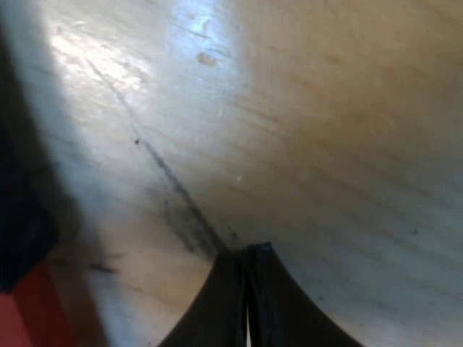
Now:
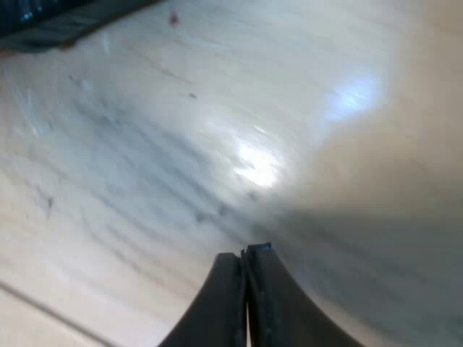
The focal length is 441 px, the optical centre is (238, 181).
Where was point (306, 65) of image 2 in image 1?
out of view
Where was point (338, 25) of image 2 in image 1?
out of view
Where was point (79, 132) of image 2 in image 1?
out of view
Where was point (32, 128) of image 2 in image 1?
out of view
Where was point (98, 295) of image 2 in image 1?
out of view
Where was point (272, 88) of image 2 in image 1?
out of view
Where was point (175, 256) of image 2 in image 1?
out of view
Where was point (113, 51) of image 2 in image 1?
out of view
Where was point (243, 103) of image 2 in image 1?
out of view
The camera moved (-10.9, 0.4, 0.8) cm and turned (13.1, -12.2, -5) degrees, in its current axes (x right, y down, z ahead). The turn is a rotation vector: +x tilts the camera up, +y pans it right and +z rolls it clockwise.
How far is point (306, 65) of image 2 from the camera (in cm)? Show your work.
In image 1: out of view, so can't triangulate
Depth by eye ≈ 12.4 cm
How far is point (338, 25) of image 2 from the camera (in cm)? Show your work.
In image 1: out of view, so can't triangulate
Depth by eye ≈ 11.8 cm
